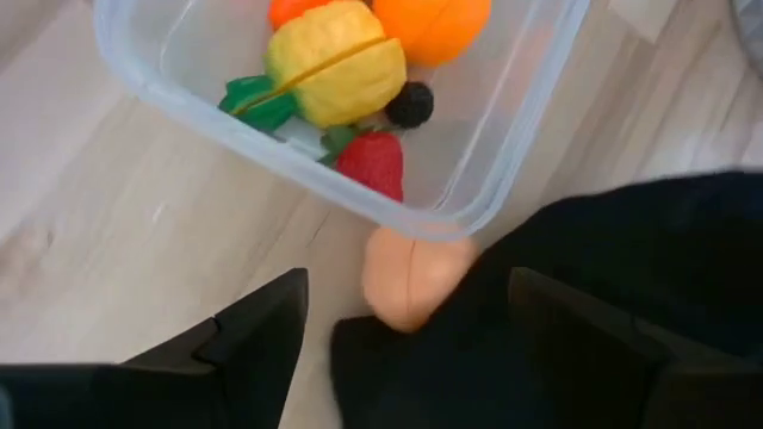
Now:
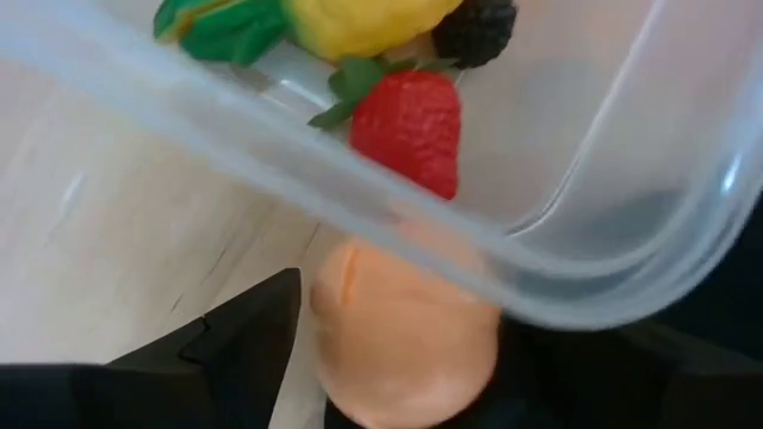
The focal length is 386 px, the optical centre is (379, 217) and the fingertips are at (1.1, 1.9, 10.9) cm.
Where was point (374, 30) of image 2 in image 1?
[349, 111]
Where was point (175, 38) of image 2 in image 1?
[237, 116]
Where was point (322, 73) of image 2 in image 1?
[317, 135]
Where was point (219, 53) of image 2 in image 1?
[263, 124]
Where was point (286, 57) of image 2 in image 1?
[297, 126]
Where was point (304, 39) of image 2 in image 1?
[307, 116]
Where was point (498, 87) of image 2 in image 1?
[428, 139]
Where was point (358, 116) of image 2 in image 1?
[341, 160]
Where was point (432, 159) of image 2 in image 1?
[387, 180]
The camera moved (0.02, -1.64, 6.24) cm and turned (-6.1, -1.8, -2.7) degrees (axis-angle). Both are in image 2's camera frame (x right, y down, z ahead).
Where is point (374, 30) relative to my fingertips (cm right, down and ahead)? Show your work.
Same point in image 1: (349, 111)
Lens distortion: small
Without the rotation = (349, 111) rotated by (6.1, 1.8, 2.7) degrees = (367, 64)
Parallax in y = 64 - 30 = 34 px
Pixels from centre = 64 - 217 = -153 px
Depth = (focal length · move down - pixels from centre · move ahead) / parallax = (386 · (-1.64) - (-153) · 6.24) / 34 = (-633.04 - (-954.72)) / 34 = 321.68 / 34 = 9.5 cm
Right of the camera = (x - centre x) · depth / focal length = (374 - 379) · 9.5 / 386 = -0.1 cm
Down from the camera = (y - centre y) · depth / focal length = (30 - 217) · 9.5 / 386 = -4.6 cm
From the fingertips = (right, down, depth) - fingertips = (-0.1, -4.6, 9.5) - (1.1, 1.9, 10.9) = (-1.2, -6.5, -1.4) cm
Between the fingers? no
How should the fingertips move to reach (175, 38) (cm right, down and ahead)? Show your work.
Same point in image 1: (237, 116)
Lens distortion: small
Without the rotation = (237, 116) rotated by (6.1, 1.8, 2.7) degrees = (252, 65)
Parallax in x = 252 - 175 = 77 px
Pixels from centre = 252 - 379 = -127 px
Depth = (focal length · move right - pixels from centre · move ahead) / parallax = (386 · 0.02 - (-127) · 6.24) / 77 = (7.72 - (-792.48)) / 77 = 800.2 / 77 = 10.4 cm
Right of the camera = (x - centre x) · depth / focal length = (175 - 379) · 10.4 / 386 = -5.5 cm
Down from the camera = (y - centre y) · depth / focal length = (38 - 217) · 10.4 / 386 = -4.8 cm
From the fingertips = (right, down, depth) - fingertips = (-5.5, -4.8, 10.4) - (1.1, 1.9, 10.9) = (-6.6, -6.7, -0.5) cm
Between the fingers? no
